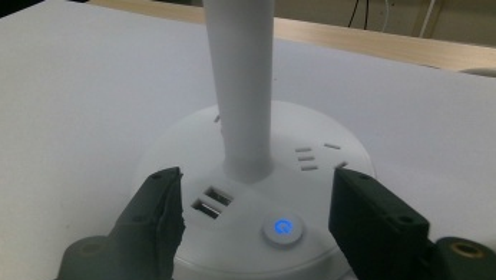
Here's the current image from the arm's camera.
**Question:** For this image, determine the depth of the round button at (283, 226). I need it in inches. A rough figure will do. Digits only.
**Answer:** 5

